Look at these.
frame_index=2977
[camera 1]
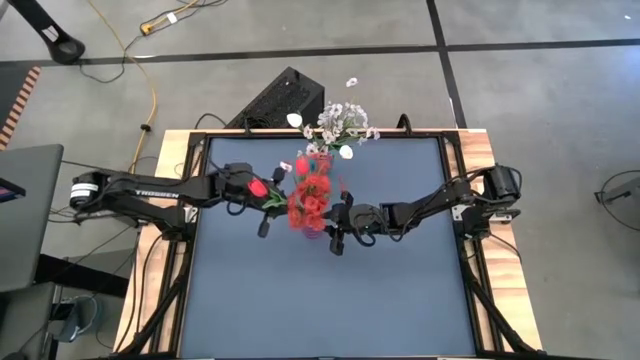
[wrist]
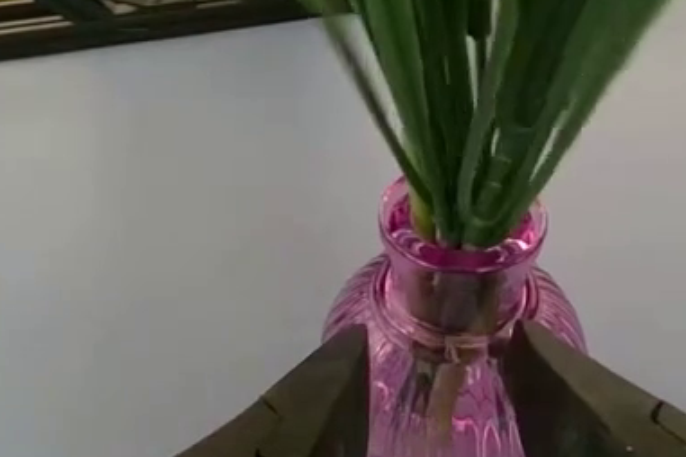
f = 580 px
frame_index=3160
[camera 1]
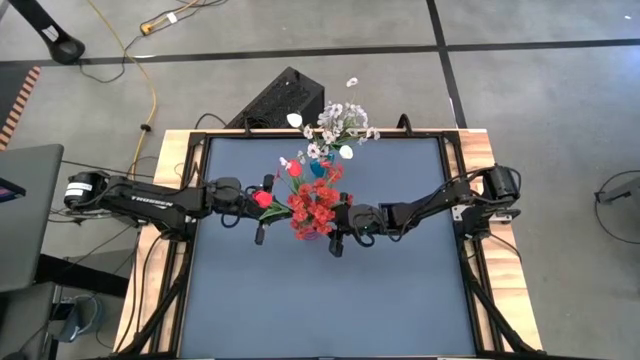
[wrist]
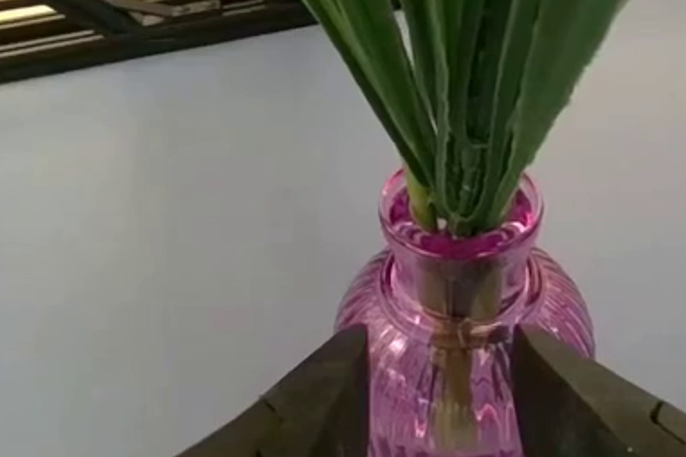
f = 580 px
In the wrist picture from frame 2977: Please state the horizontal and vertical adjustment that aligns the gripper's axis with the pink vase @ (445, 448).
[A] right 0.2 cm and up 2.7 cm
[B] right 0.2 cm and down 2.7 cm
[B]
